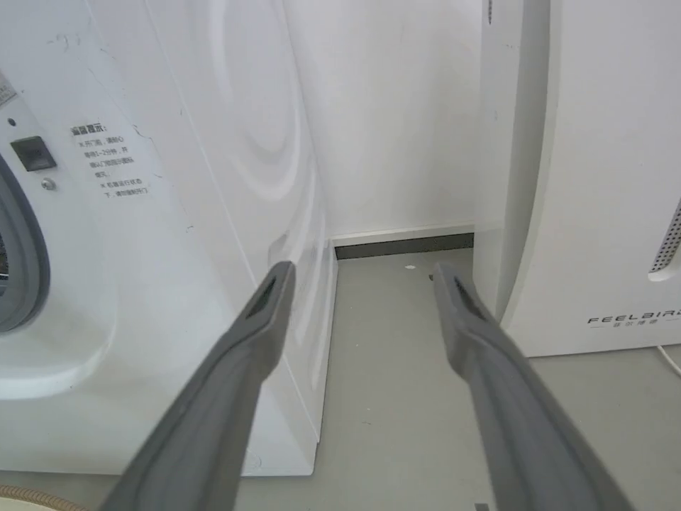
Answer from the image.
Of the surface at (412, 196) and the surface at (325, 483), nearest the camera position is the surface at (325, 483).
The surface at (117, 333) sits 312 mm from the camera.
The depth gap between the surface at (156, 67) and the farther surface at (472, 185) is 528 mm.
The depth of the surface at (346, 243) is 873 mm.
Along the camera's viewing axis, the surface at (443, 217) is 802 mm out.
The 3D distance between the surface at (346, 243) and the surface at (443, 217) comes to 243 mm.
